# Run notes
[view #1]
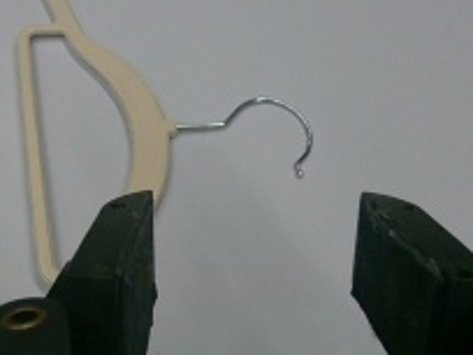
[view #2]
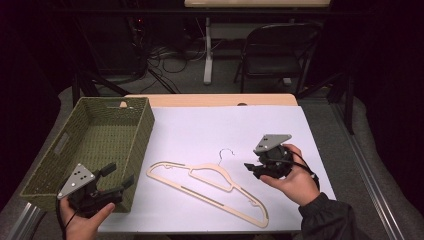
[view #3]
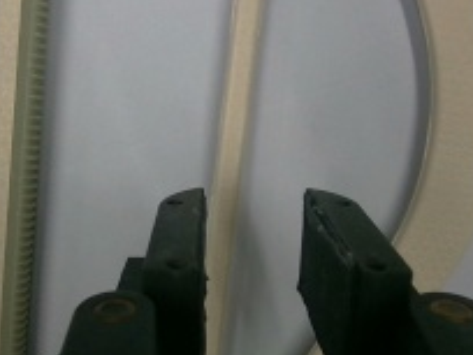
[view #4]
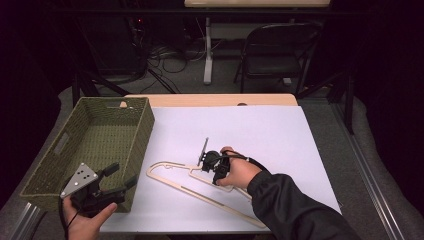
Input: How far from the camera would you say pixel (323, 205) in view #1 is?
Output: About 10.3 inches.
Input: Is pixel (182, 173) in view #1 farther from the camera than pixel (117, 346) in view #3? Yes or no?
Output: Yes.
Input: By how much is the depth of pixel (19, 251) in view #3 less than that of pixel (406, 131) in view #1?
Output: 6.8 inches.
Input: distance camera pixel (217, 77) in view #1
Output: About 11.5 inches.
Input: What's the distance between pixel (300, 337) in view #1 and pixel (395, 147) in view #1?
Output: About 5.0 inches.
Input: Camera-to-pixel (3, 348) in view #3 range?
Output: About 5.0 inches.
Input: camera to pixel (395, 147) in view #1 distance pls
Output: About 11.5 inches.
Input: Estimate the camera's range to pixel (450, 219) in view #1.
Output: About 10.8 inches.
